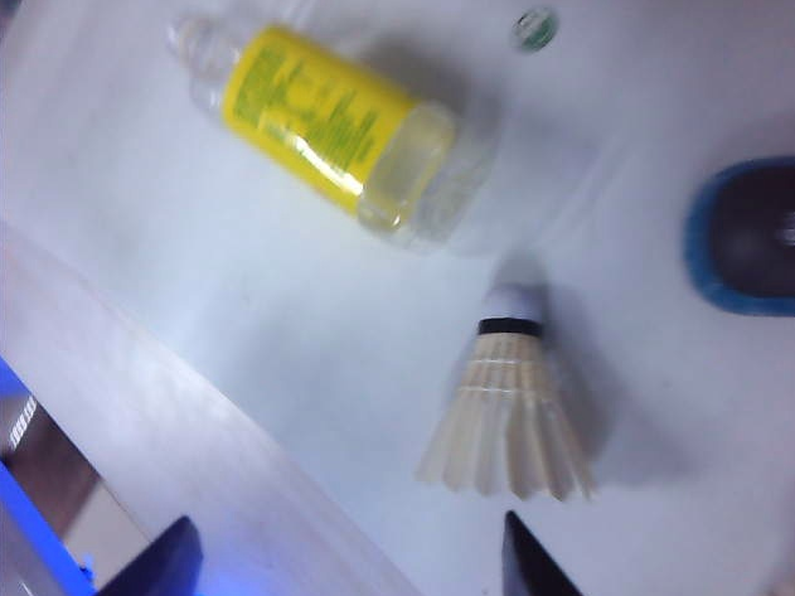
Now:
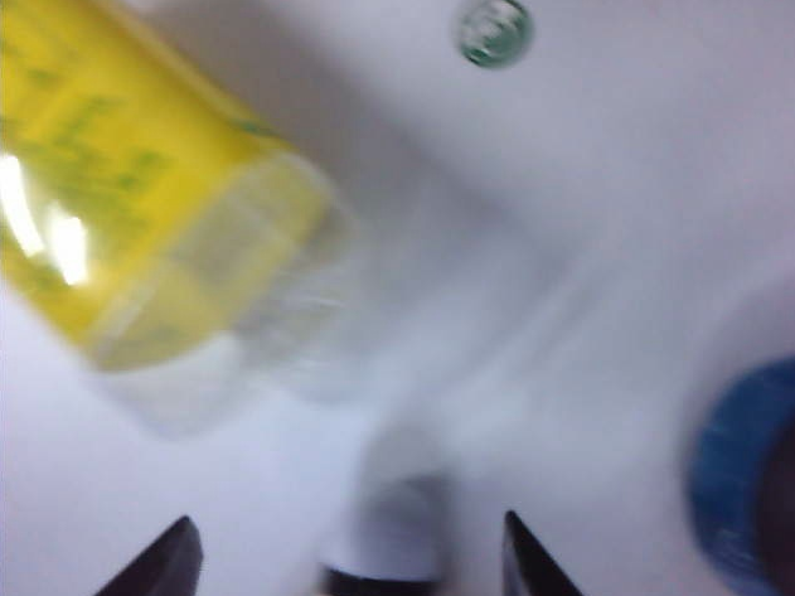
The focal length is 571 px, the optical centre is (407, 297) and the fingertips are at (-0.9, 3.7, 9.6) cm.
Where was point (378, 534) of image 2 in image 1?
[509, 297]
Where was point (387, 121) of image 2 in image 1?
[483, 92]
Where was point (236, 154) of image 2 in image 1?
[407, 105]
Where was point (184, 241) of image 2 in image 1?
[390, 148]
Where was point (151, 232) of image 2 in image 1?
[375, 145]
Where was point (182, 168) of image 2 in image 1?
[383, 114]
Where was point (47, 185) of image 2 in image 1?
[329, 139]
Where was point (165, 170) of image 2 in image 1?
[377, 118]
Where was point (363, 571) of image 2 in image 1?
[502, 315]
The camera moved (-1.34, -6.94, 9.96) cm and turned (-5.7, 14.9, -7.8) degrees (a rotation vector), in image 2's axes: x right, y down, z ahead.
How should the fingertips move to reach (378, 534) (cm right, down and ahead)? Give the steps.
Match in image 1: (509, 297)
Lens distortion: small
With the camera's turn undone = (509, 297) rotated by (5.7, -14.9, 7.8) degrees = (363, 244)
Shift in y = 244 − 534 = -290 px
Pixels from centre = 244 − 297 = -53 px
Depth = (focal length × move down − pixels from centre × move ahead) / shift = (571 × (-6.94) − (-53) × 9.96) / (-290) = (-3962.74 − (-527.88)) / (-290) = -3434.86 / (-290) = 11.8 cm
Right of the camera = (x − centre x) × depth / focal length = (378 − 407) × 11.8 / 571 = -0.6 cm
Down from the camera = (y − centre y) × depth / focal length = (534 − 297) × 11.8 / 571 = 4.9 cm
Offset = (right, down, depth) − fingertips = (-0.6, 4.9, 11.8) − (-0.9, 3.7, 9.6) = (0.3, 1.2, 2.2) cm
Between the fingers? no
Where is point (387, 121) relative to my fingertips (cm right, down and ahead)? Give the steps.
Match in image 1: (483, 92)
Lens distortion: small
With the camera's turn undone = (483, 92) rotated by (5.7, -14.9, 7.8) degrees = (366, 30)
Shift in y = 30 − 121 = -91 px
Pixels from centre = 30 − 297 = -267 px
Depth = (focal length × move down − pixels from centre × move ahead) / shift = (571 × (-6.94) − (-267) × 9.96) / (-91) = (-3962.74 − (-2659.32)) / (-91) = -1303.42 / (-91) = 14.3 cm
Right of the camera = (x − centre x) × depth / focal length = (387 − 407) × 14.3 / 571 = -0.5 cm
Down from the camera = (y − centre y) × depth / focal length = (121 − 297) × 14.3 / 571 = -4.4 cm
Offset = (right, down, depth) − fingertips = (-0.5, -4.4, 14.3) − (-0.9, 3.7, 9.6) = (0.4, -8.1, 4.7) cm
Between the fingers? no
